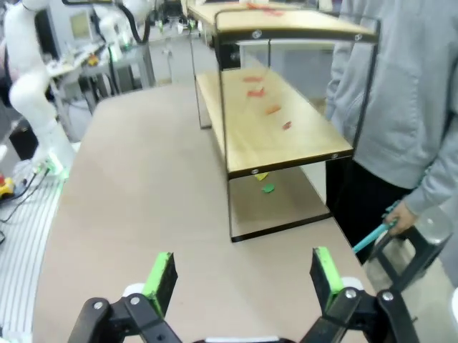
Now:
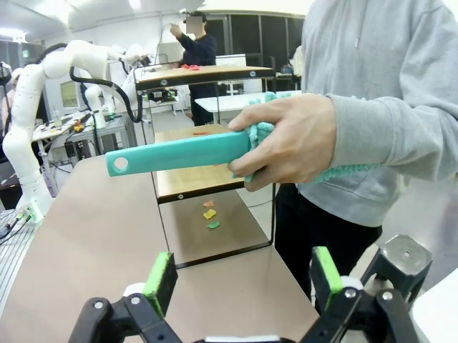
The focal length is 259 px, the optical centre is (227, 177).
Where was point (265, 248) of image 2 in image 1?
[325, 220]
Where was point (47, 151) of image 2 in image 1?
[59, 88]
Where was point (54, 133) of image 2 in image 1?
[67, 69]
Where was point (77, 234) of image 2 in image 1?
[109, 196]
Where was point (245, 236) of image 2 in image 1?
[303, 205]
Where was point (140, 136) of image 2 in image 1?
[157, 67]
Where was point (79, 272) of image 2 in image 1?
[118, 247]
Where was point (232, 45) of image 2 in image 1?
out of view
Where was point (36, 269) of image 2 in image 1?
[66, 243]
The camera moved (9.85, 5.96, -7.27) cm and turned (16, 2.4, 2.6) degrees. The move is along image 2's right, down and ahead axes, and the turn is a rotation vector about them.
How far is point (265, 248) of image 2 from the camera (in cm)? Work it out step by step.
Same point in image 1: (325, 220)
Lens distortion: too large to triangulate
Estimated depth ≈ 50.9 cm
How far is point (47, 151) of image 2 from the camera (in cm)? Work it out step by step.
Same point in image 1: (59, 88)
Lens distortion: too large to triangulate
Estimated depth ≈ 220.5 cm
